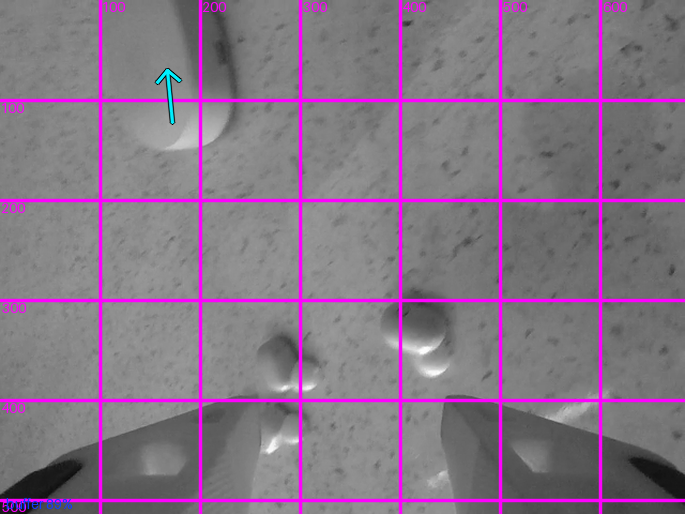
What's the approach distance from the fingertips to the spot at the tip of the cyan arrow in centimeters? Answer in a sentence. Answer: In the gripper's forward direction, the gap from the tips to the spot at the tip of the cyan arrow measures 8.2 cm.
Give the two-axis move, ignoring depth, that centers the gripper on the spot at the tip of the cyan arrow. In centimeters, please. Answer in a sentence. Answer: Pointing the fingers straight at the spot at the tip of the cyan arrow calls for a shift of 6.0 cm to the left and 6.8 cm up.
